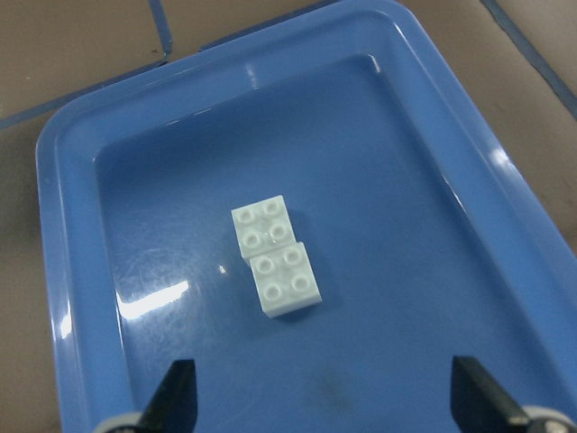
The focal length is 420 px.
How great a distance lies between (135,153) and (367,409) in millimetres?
225

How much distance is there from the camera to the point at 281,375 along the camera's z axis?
0.228 metres

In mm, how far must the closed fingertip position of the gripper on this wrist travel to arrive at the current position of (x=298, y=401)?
73

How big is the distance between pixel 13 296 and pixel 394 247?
24.5 centimetres

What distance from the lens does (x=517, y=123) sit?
0.882 ft

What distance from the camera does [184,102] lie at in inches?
11.79

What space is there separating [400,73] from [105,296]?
0.785 feet

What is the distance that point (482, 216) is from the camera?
0.238 m

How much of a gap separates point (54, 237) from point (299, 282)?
0.150m

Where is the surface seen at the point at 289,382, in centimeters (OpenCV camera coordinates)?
(0.0, 8.9, 22.6)

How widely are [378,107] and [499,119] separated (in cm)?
7.8

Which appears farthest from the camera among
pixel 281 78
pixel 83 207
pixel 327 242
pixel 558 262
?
pixel 281 78

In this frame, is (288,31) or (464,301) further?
(288,31)

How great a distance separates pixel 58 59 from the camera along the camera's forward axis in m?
0.354

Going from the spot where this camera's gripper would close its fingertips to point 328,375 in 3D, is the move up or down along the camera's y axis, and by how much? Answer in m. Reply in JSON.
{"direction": "down", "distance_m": 0.027}

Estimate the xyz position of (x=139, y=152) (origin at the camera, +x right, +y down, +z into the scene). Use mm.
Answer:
(-108, -46, 301)

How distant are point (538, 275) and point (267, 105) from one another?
0.201 m

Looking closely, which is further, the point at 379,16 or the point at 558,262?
the point at 379,16

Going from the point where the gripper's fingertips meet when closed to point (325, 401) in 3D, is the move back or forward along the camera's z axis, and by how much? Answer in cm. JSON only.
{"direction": "forward", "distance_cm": 5.9}

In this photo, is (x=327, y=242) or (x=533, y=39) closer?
(x=327, y=242)

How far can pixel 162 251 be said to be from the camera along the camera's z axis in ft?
0.877

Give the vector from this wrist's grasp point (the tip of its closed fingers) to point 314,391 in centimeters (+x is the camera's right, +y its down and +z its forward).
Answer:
(0.1, 3.5, 6.2)

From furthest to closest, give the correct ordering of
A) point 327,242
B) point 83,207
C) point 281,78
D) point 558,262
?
point 281,78
point 83,207
point 327,242
point 558,262

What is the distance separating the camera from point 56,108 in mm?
331

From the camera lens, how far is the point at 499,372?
0.700 feet

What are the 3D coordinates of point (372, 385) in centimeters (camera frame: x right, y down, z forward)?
(4.3, 8.8, 21.9)

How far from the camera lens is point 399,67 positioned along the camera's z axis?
28.2 centimetres
